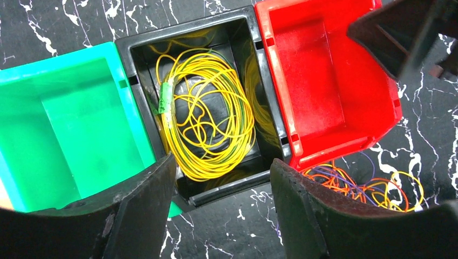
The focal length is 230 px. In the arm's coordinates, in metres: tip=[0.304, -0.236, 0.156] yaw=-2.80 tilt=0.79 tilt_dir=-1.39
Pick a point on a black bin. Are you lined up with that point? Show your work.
Black bin: pixel (224, 32)
Spot straight below the gripper: (206, 136)
Offset right in the picture ≈ 0.017 m
Offset up in the picture ≈ 0.108 m
Picture right, in the arm's axes = (cos(yaw), sin(yaw)) = (cos(-2.80), sin(-2.80)) = (-0.942, -0.335)
Picture up, in the arm's axes = (-sin(yaw), cos(yaw)) = (0.335, -0.942)
Move = offset right × picture right + offset up × picture up = 0.017 × (-0.942, -0.335) + 0.108 × (0.335, -0.942) = (0.020, -0.107) m
New position = tip + move = (0.304, -0.236) + (0.020, -0.107) = (0.324, -0.343) m
Length of the move = √(0.020² + (-0.107)²) = 0.109 m
Lined up (within 0.02 m)? 0.109 ≥ 0.02, so no
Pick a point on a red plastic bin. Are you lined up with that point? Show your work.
Red plastic bin: pixel (336, 89)
Spot straight below the gripper: (206, 136)
Offset right in the picture ≈ 0.168 m
Offset up in the picture ≈ 0.058 m
Picture right, in the arm's axes = (cos(yaw), sin(yaw)) = (cos(-2.80), sin(-2.80)) = (-0.942, -0.335)
Picture up, in the arm's axes = (-sin(yaw), cos(yaw)) = (0.335, -0.942)
Move = offset right × picture right + offset up × picture up = 0.168 × (-0.942, -0.335) + 0.058 × (0.335, -0.942) = (-0.139, -0.111) m
New position = tip + move = (0.304, -0.236) + (-0.139, -0.111) = (0.165, -0.347) m
Length of the move = √((-0.139)² + (-0.111)²) = 0.178 m
Lined up (within 0.02 m)? 0.178 ≥ 0.02, so no
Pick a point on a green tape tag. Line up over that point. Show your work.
Green tape tag: pixel (166, 91)
Spot straight below the gripper: (206, 136)
Offset right in the picture ≈ -0.040 m
Offset up in the picture ≈ 0.048 m
Picture right, in the arm's axes = (cos(yaw), sin(yaw)) = (cos(-2.80), sin(-2.80)) = (-0.942, -0.335)
Picture up, in the arm's axes = (-sin(yaw), cos(yaw)) = (0.335, -0.942)
Move = offset right × picture right + offset up × picture up = -0.040 × (-0.942, -0.335) + 0.048 × (0.335, -0.942) = (0.054, -0.032) m
New position = tip + move = (0.304, -0.236) + (0.054, -0.032) = (0.358, -0.268) m
Length of the move = √(0.054² + (-0.032)²) = 0.063 m
Already lined up (within 0.02 m)? 0.063 ≥ 0.02, so no
